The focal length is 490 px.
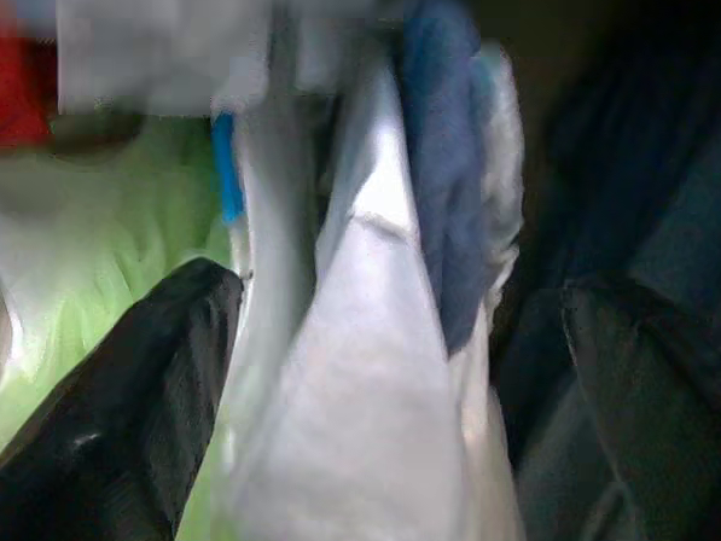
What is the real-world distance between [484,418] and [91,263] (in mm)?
243

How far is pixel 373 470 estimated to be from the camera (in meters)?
0.20

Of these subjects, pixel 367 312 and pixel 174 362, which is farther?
pixel 367 312

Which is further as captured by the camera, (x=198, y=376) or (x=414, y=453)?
(x=414, y=453)

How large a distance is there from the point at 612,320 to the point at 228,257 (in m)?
0.24

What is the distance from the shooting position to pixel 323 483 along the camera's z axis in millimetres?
204

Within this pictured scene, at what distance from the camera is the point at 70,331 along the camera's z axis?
265 millimetres

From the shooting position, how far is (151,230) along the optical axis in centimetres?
30.8

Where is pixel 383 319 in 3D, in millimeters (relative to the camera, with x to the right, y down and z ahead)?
(8, 18, 176)

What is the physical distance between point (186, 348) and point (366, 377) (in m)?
0.12

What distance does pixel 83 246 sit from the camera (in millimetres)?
273

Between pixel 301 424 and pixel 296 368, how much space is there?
2.4 centimetres

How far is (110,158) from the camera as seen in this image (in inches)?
11.67

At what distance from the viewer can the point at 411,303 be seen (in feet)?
0.57

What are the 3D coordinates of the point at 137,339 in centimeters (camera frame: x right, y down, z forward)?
(-3.1, 1.0, 6.9)

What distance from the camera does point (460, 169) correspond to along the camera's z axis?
17.9 centimetres

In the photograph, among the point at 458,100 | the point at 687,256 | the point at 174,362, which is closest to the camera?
the point at 174,362

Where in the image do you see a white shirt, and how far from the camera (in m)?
[353,391], 0.187 m
